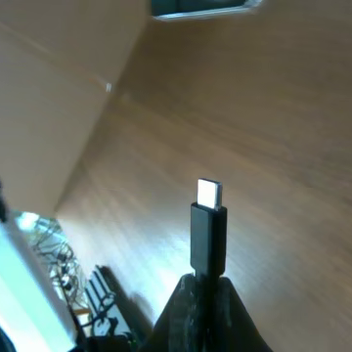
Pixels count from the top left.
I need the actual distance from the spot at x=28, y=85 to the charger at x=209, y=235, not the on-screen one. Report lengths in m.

0.83 m.

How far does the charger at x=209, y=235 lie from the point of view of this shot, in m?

0.09 m.

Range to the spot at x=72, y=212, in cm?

85 cm.

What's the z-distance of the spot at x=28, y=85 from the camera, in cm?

80 cm.

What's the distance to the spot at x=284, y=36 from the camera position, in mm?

471 mm.

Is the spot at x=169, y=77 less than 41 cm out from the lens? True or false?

False.

